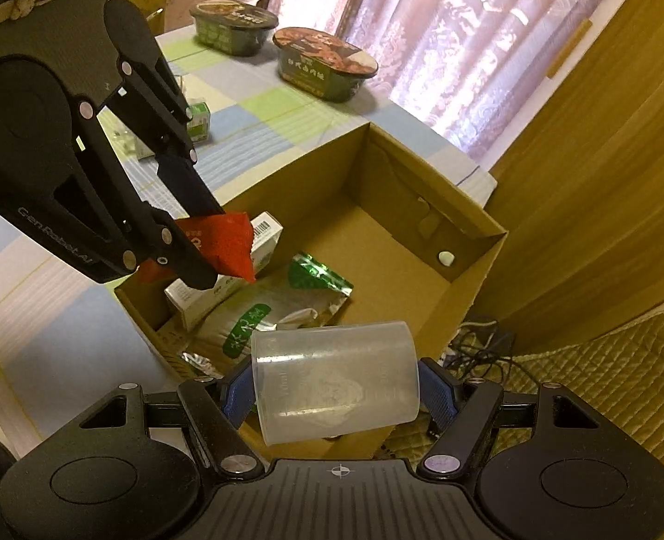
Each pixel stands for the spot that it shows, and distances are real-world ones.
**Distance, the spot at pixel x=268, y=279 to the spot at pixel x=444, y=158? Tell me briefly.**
approx 438 mm

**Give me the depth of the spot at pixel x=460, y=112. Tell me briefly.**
Somewhere near 1352 mm.

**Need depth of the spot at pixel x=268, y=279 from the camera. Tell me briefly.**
The spot at pixel x=268, y=279 sits about 360 mm away.

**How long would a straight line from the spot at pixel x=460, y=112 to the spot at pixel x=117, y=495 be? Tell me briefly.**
Just about 1621 mm.

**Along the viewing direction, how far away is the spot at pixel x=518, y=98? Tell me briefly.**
Roughly 1132 mm from the viewpoint.

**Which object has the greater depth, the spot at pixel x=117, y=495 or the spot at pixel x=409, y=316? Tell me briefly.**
That would be the spot at pixel x=409, y=316.

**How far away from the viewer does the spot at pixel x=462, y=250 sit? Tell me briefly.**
The depth is 413 mm.

